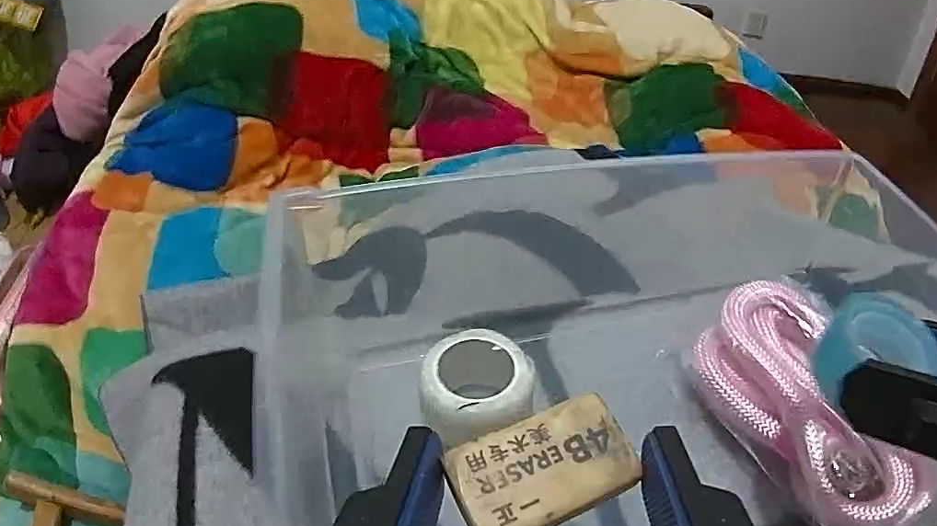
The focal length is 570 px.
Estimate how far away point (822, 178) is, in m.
0.24
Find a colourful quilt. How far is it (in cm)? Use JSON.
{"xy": [348, 69], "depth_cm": 53.6}
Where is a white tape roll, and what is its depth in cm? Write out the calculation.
Location: (476, 372)
Edge pixels: (421, 402), (530, 361)
Size in the image = sqrt((530 - 421)^2 + (402 - 361)^2) = 116 px
Real size ≈ 3.8 cm
Depth = focal length * real size / size in the image = 570 * 3.8 / 116 = 18.7 cm
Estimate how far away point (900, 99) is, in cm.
201.8
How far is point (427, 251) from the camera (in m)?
0.20
